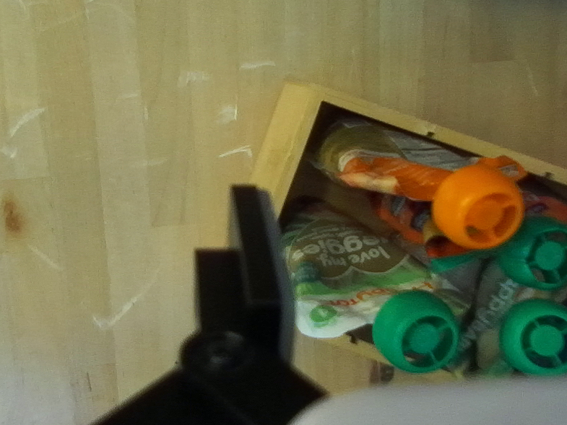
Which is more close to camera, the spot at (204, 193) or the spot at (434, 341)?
the spot at (434, 341)
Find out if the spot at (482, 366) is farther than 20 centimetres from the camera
yes
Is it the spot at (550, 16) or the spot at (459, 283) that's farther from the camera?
the spot at (550, 16)
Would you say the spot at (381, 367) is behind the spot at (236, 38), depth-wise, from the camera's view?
yes
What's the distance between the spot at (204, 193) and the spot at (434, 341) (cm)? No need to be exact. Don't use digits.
eighteen centimetres
